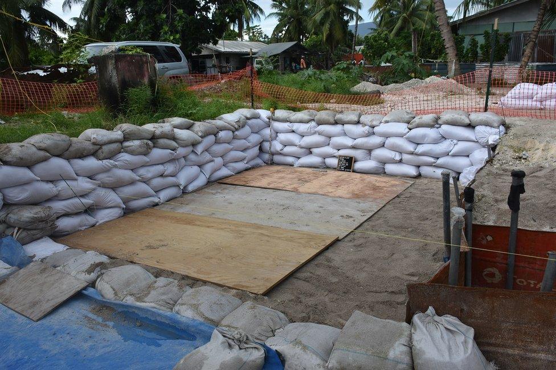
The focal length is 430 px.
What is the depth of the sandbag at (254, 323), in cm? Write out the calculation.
Edges: (219, 325), (289, 321)
True span ≈ 37.3 cm
Span in pixels = √((289 − 219)² + (325 − 321)²) = 70 px
Distance from the camera = focal length × true span / span in pixels = 430 × 37.3 / 70 = 229.1 cm
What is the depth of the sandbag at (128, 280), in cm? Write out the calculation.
Edges: (98, 291), (147, 271)
True span ≈ 34.3 cm
Span in pixels = √((147 − 98)² + (291 − 271)²) = 53 px
Distance from the camera = focal length × true span / span in pixels = 430 × 34.3 / 53 = 278.3 cm
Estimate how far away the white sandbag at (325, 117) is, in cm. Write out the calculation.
Edges: (314, 117), (335, 117)
True span ≈ 30.7 cm
Span in pixels = 335 − 314 = 21 px
Distance from the camera = focal length × true span / span in pixels = 430 × 30.7 / 21 = 628.6 cm
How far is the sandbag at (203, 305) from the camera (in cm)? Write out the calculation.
Edges: (173, 311), (242, 301)
True span ≈ 39.4 cm
Span in pixels = √((242 − 173)² + (311 − 301)²) = 70 px
Distance from the camera = focal length × true span / span in pixels = 430 × 39.4 / 70 = 242.0 cm
